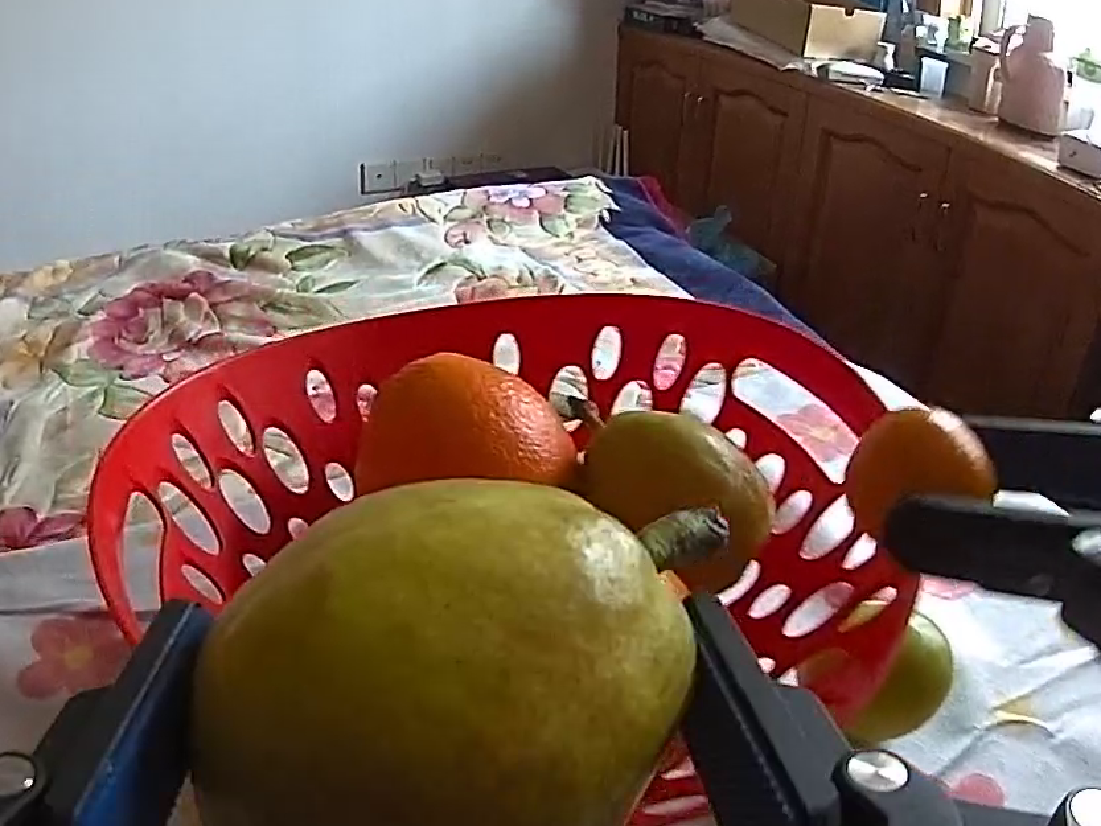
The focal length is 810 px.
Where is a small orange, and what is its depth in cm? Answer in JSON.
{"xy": [451, 414], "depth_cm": 26.3}
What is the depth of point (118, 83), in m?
1.729
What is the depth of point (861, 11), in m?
1.459
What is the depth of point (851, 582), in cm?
21.9
